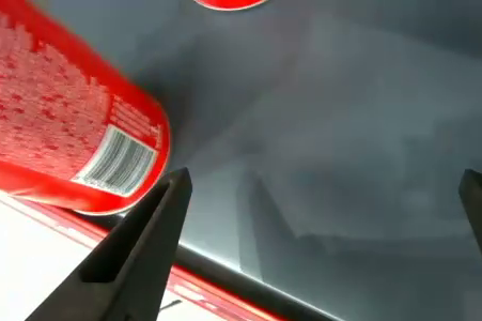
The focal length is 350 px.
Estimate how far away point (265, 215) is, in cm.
15.3
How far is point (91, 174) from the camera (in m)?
0.129
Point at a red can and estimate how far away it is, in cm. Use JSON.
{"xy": [64, 130], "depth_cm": 11.2}
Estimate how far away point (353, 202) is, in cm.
15.0
